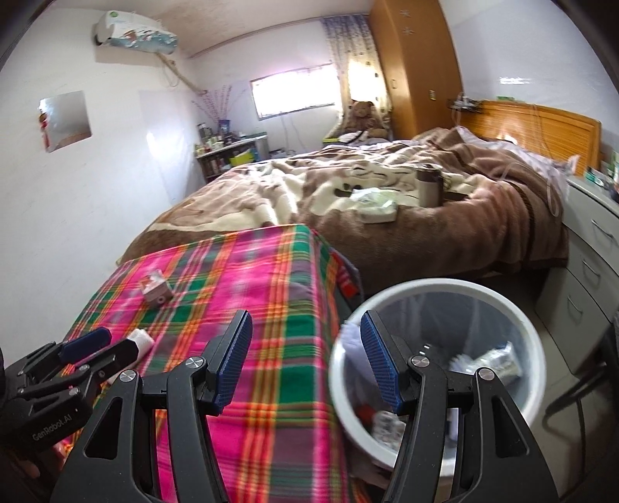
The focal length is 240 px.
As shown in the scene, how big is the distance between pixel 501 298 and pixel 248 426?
0.312m

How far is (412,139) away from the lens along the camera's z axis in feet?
5.375

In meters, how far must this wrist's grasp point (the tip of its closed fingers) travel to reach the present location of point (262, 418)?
0.127

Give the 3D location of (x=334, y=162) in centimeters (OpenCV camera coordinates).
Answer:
(17.7, -54.0, 127.9)

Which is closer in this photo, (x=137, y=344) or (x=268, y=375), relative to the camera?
(x=268, y=375)

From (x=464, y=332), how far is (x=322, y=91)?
269.6 cm

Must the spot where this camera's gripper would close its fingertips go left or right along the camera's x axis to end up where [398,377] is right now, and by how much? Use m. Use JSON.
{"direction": "right", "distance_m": 0.031}

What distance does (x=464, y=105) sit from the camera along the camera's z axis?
3.817ft

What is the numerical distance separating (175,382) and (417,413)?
0.244 feet

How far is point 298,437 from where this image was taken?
159 millimetres

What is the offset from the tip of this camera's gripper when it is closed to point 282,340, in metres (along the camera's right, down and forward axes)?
(-0.024, 0.058, 0.129)

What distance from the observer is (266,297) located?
0.326 meters

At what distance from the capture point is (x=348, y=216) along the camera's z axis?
2.082 feet

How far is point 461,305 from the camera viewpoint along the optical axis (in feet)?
0.863

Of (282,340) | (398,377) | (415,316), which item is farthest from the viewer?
(415,316)

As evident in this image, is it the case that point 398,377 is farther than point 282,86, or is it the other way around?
point 282,86

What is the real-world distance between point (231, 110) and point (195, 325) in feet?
9.085

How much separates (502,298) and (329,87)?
2.691 metres

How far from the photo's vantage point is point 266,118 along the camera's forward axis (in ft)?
7.736

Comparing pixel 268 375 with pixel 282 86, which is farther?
pixel 282 86

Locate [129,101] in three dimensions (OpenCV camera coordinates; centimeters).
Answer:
(-137.3, -123.5, 119.7)

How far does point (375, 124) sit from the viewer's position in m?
2.138

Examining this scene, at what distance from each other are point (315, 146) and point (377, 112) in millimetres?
804

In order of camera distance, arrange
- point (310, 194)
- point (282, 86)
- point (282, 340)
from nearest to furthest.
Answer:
point (282, 340) → point (310, 194) → point (282, 86)

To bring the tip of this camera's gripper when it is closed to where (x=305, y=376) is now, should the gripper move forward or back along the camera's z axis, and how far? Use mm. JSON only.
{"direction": "forward", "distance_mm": 84}

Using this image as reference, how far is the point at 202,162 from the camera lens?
2287mm

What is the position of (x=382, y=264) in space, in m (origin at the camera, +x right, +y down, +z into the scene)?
(0.190, 0.017, 0.552)
